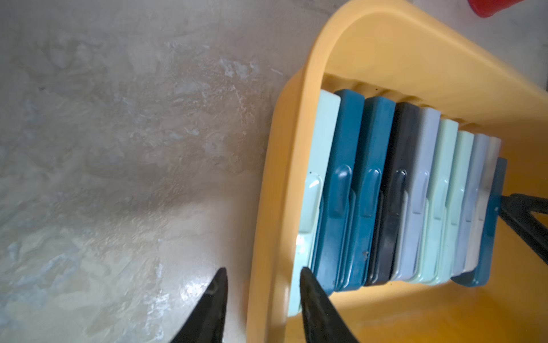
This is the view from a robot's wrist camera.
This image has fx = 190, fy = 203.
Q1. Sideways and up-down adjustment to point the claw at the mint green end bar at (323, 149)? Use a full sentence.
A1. Pointing the fingers straight at the mint green end bar at (323, 149) calls for a shift of 3.4 centimeters right and 4.4 centimeters up.

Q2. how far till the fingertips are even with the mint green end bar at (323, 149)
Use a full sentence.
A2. Along the tool axis, the mint green end bar at (323, 149) sits beyond the tool tip by 4.9 centimeters.

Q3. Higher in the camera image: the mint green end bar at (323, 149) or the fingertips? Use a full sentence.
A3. The mint green end bar at (323, 149) is higher in the camera image.

